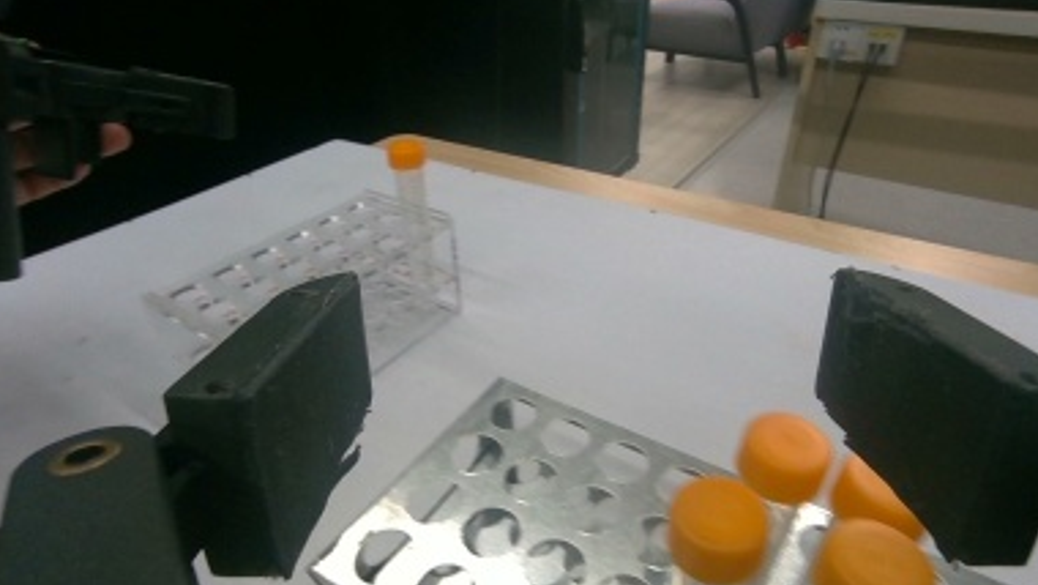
Q: Does the width of the orange cap @ (719, 520) exceed 42 mm? Write 1 for yes and 0 for no.
A: 0
Q: What's the distance to the orange cap @ (719, 520) from the camera position, in mm? No need to be exact. Use a full sentence.
A: In camera coordinates, the orange cap @ (719, 520) has a depth of 122 mm.
Q: Work out how far the orange-capped tube @ (864, 498) is from the camera's viewpoint. Give it in mm. No need to be exact. Use a full sentence.
A: The camera's distance to the orange-capped tube @ (864, 498) comes out to 129 mm.
